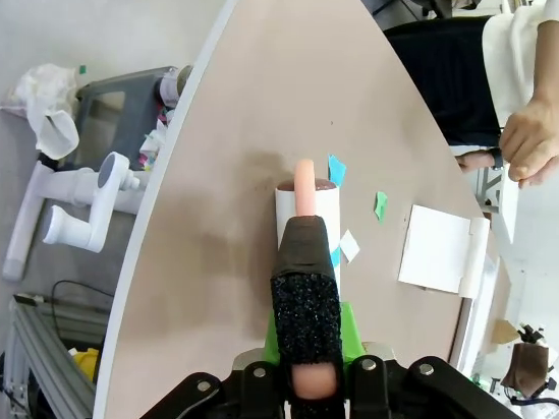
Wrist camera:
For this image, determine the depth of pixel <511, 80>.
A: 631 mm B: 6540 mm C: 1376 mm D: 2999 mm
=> A
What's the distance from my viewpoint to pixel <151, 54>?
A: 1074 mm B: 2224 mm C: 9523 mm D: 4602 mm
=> A
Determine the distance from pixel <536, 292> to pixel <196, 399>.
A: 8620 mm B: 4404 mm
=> B
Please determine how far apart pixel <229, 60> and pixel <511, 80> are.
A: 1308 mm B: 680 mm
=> B
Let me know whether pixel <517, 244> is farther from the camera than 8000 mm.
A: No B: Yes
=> A
